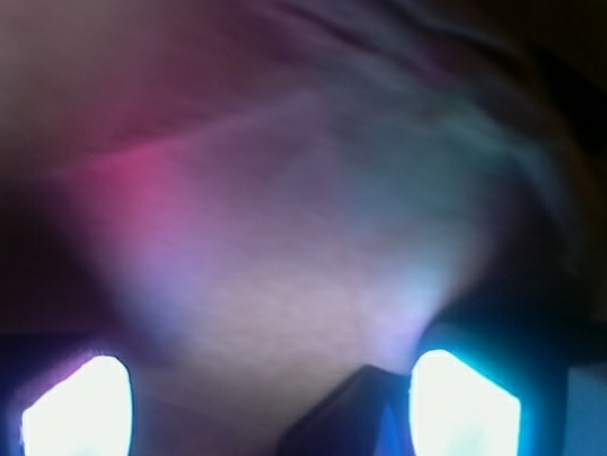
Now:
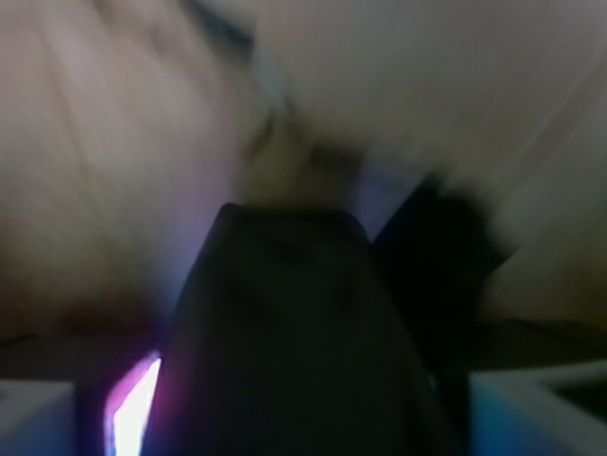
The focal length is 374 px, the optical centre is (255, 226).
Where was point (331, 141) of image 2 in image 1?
out of view
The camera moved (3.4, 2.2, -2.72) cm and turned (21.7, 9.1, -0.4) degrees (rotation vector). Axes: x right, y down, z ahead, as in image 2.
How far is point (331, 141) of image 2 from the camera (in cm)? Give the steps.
Match in image 1: out of view, so can't triangulate
Estimated depth ≈ 6.4 cm
